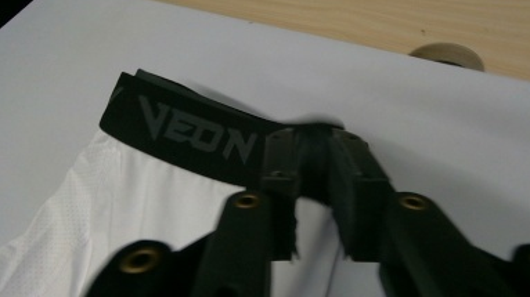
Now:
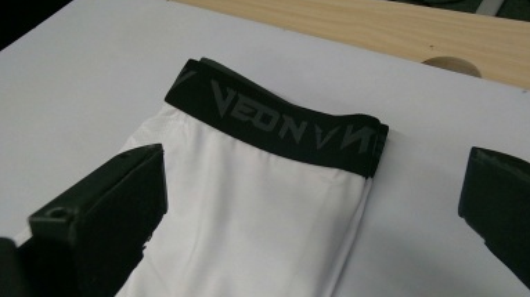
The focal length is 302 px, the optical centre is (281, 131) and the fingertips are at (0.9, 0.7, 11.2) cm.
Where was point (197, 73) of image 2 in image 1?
[124, 90]
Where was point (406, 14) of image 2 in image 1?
out of view
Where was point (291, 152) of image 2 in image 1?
[236, 175]
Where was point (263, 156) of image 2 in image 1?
[206, 184]
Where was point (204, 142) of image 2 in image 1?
[138, 173]
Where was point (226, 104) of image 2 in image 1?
[158, 123]
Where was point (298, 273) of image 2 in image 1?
out of view
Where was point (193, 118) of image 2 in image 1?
[124, 144]
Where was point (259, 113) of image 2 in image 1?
[199, 131]
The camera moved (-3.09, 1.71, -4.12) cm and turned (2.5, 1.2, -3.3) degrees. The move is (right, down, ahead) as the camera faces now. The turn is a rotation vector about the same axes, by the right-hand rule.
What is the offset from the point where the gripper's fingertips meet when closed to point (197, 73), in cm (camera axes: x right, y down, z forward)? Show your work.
Same point in image 1: (124, 90)
Lens distortion: small
With the camera's turn undone = (124, 90) rotated by (-2.5, -1.2, 3.3) degrees = (119, 94)
Disparity in x = 119 - 197 = -78 px
Pixels from centre = 119 - 281 = -162 px
Depth = (focal length × move right - pixels from centre × move ahead) / disparity = (302 × (-3.09) - (-162) × (-4.12)) / (-78) = (-933.18 - 667.44) / (-78) = -1600.62 / (-78) = 20.5 cm
Right of the camera = (x - centre x) × depth / focal length = (197 - 281) × 20.5 / 302 = -5.7 cm
Down from the camera = (y - centre y) × depth / focal length = (73 - 131) × 20.5 / 302 = -3.9 cm
From the fingertips = (right, down, depth) - fingertips = (-5.7, -3.9, 20.5) - (0.9, 0.7, 11.2) = (-6.6, -4.6, 9.3) cm
Between the fingers? no
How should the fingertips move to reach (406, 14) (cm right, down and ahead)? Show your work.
Same point in image 1: out of view, so can't triangulate
Estimated depth ≈ 29.7 cm
Right of the camera = (x - centre x) × depth / focal length = (406 - 281) × 29.7 / 302 = 12.3 cm
Down from the camera = (y - centre y) × depth / focal length = (14 - 131) × 29.7 / 302 = -11.5 cm
From the fingertips = (right, down, depth) - fingertips = (12.3, -11.5, 29.7) - (0.9, 0.7, 11.2) = (11.4, -12.2, 18.5) cm
Between the fingers? no
